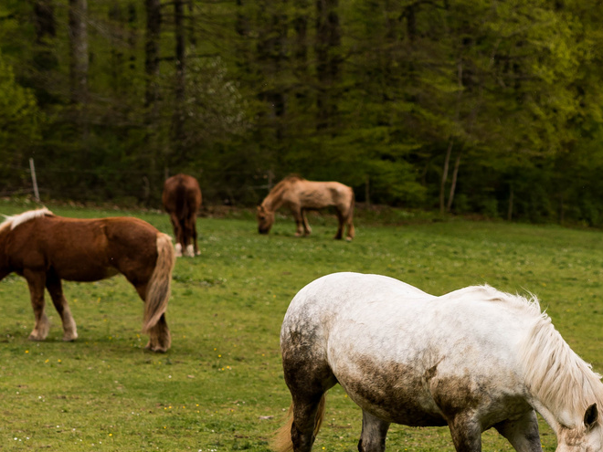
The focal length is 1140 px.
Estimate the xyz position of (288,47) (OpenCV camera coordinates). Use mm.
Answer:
(-458, -6666, 43691)

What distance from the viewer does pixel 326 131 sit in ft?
143

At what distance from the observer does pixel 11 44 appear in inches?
1815

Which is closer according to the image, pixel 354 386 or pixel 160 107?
pixel 354 386

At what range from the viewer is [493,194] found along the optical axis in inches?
2035

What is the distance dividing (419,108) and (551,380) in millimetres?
35544

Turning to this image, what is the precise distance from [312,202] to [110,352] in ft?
59.5

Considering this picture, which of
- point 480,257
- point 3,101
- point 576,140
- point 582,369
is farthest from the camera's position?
point 576,140

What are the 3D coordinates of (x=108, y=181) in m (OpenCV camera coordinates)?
(-6.75, -1.53, 40.85)

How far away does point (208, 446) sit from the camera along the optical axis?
11.4 metres

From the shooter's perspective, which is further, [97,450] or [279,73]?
[279,73]

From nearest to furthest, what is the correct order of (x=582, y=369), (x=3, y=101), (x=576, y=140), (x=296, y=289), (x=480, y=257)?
(x=582, y=369) → (x=296, y=289) → (x=480, y=257) → (x=3, y=101) → (x=576, y=140)

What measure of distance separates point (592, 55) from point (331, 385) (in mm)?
40569

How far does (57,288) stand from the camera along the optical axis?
1676 cm

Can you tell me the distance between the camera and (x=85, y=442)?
11343 millimetres

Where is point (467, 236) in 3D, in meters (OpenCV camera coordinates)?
(5.92, 0.36, 40.42)

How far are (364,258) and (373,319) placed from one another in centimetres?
2024

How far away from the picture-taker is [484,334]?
26.7ft

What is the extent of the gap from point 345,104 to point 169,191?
18383 millimetres

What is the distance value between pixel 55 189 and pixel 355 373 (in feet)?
108

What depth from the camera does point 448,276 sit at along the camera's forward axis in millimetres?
26691

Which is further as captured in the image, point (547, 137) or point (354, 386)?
point (547, 137)

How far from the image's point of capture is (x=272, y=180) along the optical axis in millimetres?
41877
